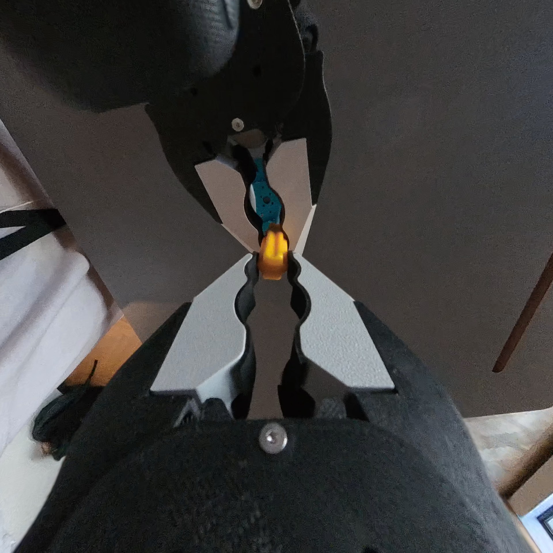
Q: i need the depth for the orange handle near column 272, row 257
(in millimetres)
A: 131 mm from the camera.
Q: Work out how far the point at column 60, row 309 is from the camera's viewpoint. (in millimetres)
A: Its depth is about 259 mm.
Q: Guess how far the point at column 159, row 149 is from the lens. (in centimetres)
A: The camera is 22.6 cm from the point at column 159, row 149.
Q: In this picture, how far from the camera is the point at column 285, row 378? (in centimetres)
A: Looks like 41.3 cm.
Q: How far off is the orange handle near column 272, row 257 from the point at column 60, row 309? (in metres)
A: Around 0.275 m, point to point.
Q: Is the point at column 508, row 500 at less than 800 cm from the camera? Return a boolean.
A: True
